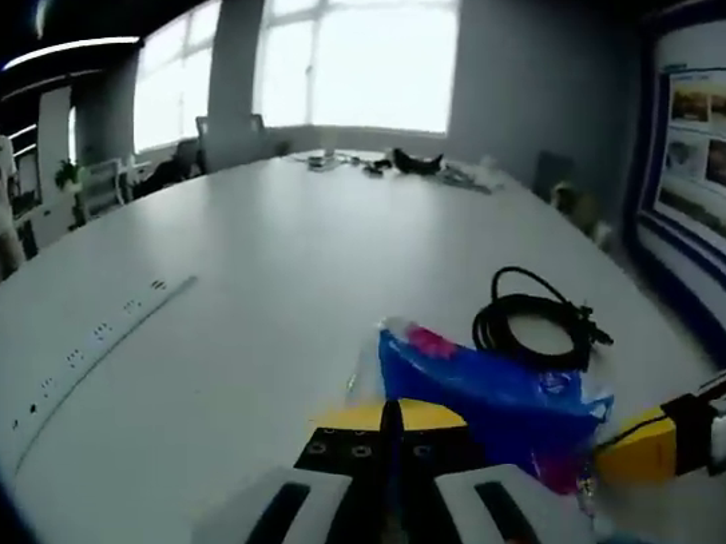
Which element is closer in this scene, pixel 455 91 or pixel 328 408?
pixel 328 408

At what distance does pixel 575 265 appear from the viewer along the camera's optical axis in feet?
1.11

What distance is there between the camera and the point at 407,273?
293 mm

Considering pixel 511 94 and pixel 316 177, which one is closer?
pixel 316 177

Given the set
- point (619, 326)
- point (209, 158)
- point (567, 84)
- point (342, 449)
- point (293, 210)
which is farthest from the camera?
point (567, 84)

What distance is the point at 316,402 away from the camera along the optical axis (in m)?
0.15

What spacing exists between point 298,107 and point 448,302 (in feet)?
8.10

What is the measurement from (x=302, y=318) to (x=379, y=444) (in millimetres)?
155

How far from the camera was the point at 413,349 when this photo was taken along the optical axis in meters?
0.13

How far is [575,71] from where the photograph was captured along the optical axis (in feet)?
4.10

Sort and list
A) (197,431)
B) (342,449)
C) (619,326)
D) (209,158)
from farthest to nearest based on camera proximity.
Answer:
1. (209,158)
2. (619,326)
3. (197,431)
4. (342,449)

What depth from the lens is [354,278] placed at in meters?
0.28

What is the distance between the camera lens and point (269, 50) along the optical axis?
6.250ft

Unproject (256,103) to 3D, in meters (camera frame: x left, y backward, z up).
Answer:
(1.020, -2.164, 1.558)

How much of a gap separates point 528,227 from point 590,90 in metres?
2.04

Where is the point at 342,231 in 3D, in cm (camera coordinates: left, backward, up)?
(2.8, -39.0, 5.5)

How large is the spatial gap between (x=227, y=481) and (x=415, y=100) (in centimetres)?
231.8

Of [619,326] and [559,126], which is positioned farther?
[559,126]

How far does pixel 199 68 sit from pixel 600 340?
11.801 feet

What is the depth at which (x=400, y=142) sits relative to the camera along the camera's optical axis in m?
2.02

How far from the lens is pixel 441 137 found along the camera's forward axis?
74.57 inches

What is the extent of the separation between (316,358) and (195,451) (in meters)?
0.10

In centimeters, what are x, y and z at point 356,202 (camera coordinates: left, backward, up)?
(1.4, -53.6, 13.4)
